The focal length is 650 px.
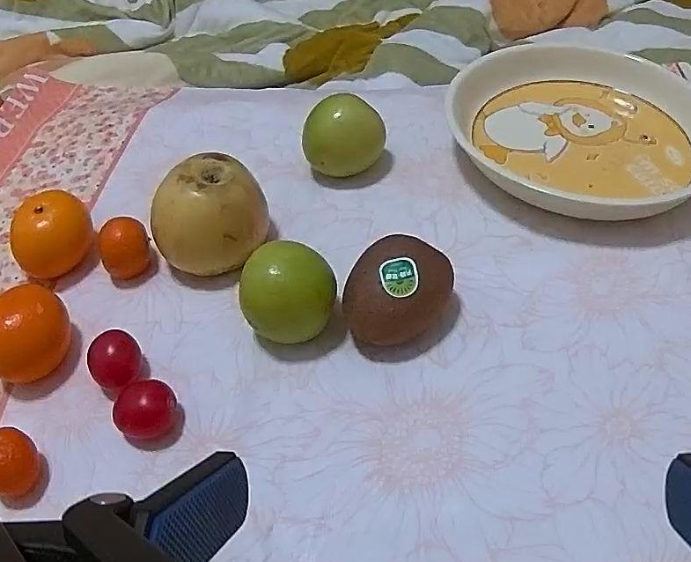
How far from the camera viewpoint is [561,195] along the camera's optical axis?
1.184 feet

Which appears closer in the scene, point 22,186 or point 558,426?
point 558,426

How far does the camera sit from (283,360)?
1.145 feet

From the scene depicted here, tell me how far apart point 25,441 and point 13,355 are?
0.176ft

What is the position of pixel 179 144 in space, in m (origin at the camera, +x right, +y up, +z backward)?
(-0.132, 0.106, -0.497)

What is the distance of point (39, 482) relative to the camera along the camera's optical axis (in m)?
0.313

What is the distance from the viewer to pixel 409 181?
1.433 ft

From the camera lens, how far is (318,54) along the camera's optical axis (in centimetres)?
90.1

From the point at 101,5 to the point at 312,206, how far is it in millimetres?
888

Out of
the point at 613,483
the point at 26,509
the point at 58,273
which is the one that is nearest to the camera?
the point at 613,483

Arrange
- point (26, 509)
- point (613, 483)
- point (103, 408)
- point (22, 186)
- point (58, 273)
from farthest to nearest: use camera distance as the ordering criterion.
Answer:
point (22, 186) > point (58, 273) > point (103, 408) > point (26, 509) > point (613, 483)

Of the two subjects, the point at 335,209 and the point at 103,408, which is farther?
the point at 335,209

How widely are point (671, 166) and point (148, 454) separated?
0.381 m

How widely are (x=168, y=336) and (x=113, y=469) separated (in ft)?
0.283

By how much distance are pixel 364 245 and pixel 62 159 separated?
28.1cm

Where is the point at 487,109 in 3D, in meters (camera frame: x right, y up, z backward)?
(0.103, 0.129, -0.472)

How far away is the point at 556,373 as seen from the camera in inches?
12.70

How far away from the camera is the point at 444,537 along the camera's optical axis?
27.2 centimetres

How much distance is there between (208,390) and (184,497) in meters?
0.237

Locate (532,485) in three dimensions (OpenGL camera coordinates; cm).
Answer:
(8.4, -9.5, -28.4)

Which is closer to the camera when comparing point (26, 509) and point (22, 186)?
point (26, 509)

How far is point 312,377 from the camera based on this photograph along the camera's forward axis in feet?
1.115

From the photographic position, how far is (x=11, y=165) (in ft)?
1.691
